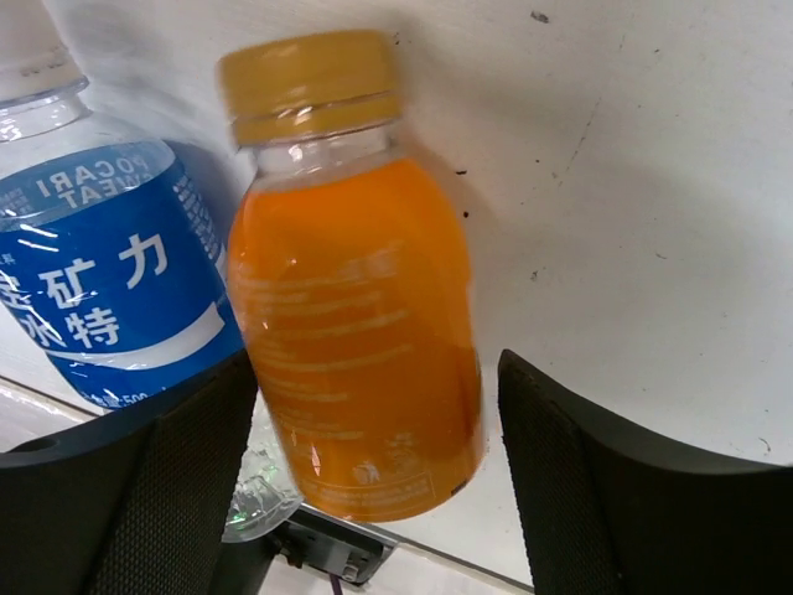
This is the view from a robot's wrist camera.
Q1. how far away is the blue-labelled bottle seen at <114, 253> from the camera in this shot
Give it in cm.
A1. 12.5 cm.

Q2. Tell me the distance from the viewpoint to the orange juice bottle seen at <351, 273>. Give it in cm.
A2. 10.0 cm.

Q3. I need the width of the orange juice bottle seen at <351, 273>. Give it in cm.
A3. 5.6 cm.

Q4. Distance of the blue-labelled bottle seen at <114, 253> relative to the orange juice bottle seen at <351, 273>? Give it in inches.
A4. 2.7 in.

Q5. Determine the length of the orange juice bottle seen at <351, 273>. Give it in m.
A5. 0.117 m.

